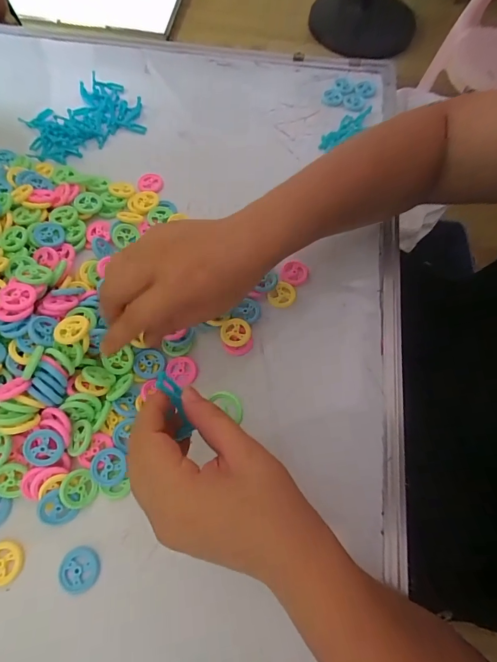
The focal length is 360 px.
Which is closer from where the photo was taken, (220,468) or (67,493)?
(220,468)

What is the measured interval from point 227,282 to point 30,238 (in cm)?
24.7

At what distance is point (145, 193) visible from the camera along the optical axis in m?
0.422

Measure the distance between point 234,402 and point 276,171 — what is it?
1.119 feet

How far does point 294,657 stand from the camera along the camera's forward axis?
281 millimetres

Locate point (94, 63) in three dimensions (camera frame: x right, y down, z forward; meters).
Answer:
(-0.247, -0.431, 0.574)

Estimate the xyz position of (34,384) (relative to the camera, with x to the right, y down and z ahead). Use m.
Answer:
(-0.177, 0.044, 0.295)

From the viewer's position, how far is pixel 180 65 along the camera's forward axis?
1.785 feet

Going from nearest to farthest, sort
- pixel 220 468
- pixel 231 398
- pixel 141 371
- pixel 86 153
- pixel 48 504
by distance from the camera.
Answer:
1. pixel 220 468
2. pixel 231 398
3. pixel 48 504
4. pixel 141 371
5. pixel 86 153

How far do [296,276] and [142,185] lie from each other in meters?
0.220

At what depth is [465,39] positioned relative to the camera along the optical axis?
39.87 inches

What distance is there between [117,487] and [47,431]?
7.5 centimetres

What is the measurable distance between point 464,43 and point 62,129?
1.158 m

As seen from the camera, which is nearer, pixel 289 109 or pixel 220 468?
pixel 220 468

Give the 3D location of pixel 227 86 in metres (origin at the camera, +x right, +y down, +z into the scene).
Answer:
(-0.031, -0.358, 0.522)

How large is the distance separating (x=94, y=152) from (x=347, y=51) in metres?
1.607

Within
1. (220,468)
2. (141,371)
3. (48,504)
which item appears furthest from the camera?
(141,371)

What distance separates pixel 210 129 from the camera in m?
0.494

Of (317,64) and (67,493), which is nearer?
(67,493)

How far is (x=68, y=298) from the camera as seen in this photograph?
33.8cm

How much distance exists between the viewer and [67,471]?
29.3 centimetres

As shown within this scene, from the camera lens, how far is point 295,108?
499 millimetres

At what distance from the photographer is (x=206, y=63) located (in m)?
0.538
